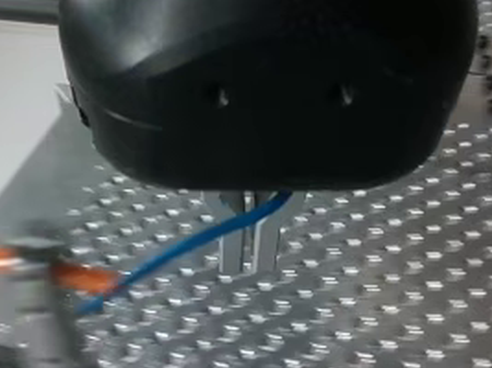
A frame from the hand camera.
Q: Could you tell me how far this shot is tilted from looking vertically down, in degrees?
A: 48°
